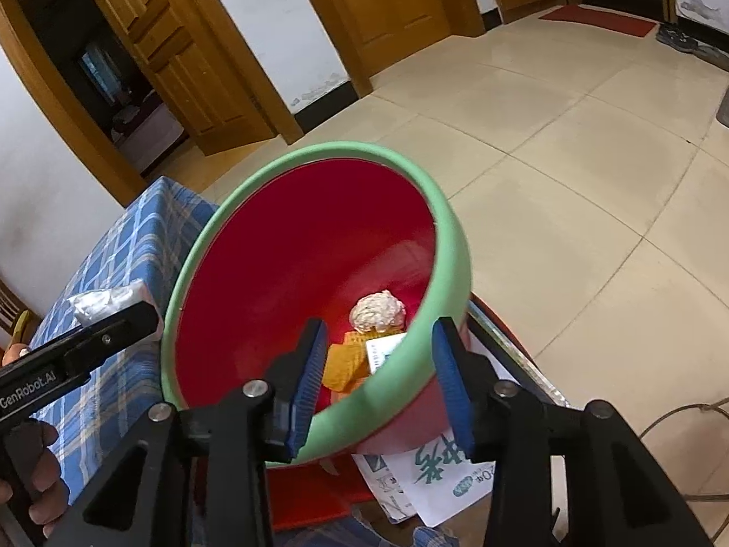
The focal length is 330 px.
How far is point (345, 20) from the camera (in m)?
1.548
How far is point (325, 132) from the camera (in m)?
1.552
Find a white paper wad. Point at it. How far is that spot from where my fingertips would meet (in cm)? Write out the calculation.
Where the fingertips would meet: at (380, 334), depth ≈ 12.9 cm
White paper wad: at (377, 310), depth ≈ 39.1 cm
Forward = object depth - fingertip depth = 39.1 - 12.9 = 26.2 cm
Right of the fingertips ≈ -0.1 cm
Down from the fingertips ≈ 4.5 cm
Distance = sqrt(forward^2 + right^2 + down^2) = sqrt(26.2^2 + (-0.1)^2 + 4.5^2) = 26.6 cm
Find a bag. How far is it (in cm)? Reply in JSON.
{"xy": [101, 302], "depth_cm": 14.8}
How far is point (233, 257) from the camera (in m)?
0.302
